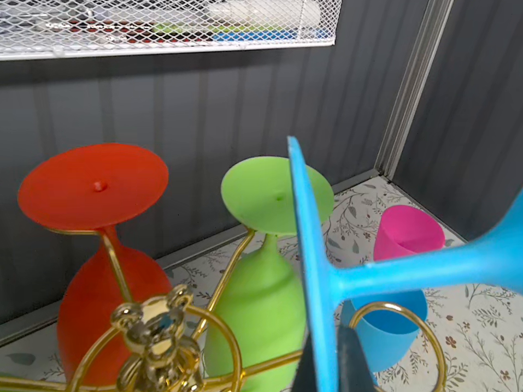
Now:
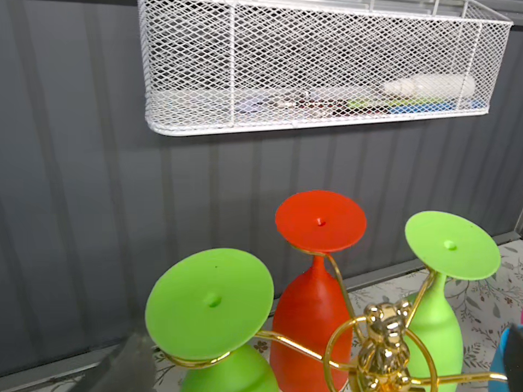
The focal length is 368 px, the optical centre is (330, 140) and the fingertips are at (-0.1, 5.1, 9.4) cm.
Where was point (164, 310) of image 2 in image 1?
out of view
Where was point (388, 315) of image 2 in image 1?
[156, 313]
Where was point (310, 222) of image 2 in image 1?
[83, 189]
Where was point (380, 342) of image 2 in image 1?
[142, 353]
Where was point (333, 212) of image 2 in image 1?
[121, 172]
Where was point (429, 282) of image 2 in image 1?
[257, 242]
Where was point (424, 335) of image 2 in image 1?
[251, 307]
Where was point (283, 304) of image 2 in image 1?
[67, 306]
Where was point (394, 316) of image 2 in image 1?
[164, 314]
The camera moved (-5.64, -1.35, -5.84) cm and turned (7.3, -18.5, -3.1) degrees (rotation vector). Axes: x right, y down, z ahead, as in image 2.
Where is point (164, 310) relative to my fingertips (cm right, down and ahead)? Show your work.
Match in image 1: out of view, so can't triangulate
Depth by eye ~ 21.8 cm
Right of the camera ~ -9.8 cm
Down from the camera ~ 9.5 cm
Offset = (right, down, depth) - fingertips = (-9.8, 9.5, 21.8) - (-0.1, 5.1, 9.4) = (-9.7, 4.4, 12.4) cm
Between the fingers? no
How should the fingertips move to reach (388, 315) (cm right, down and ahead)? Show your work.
Match in image 1: (156, 313)
Lens distortion: small
Without the rotation = (156, 313) rotated by (-7.3, 18.5, 3.1) degrees = (270, 347)
Shift in x = 270 - 388 = -118 px
Pixels from centre = 270 - 330 = -60 px
Depth = (focal length * move right - pixels from centre * move ahead) / shift = (368 * (-5.64) - (-60) * (-5.84)) / (-118) = (-2075.52 - 350.4) / (-118) = -2425.92 / (-118) = 20.6 cm
Right of the camera ~ 3.3 cm
Down from the camera ~ 9.2 cm
Offset = (right, down, depth) - fingertips = (3.3, 9.2, 20.6) - (-0.1, 5.1, 9.4) = (3.4, 4.1, 11.2) cm
Between the fingers? no
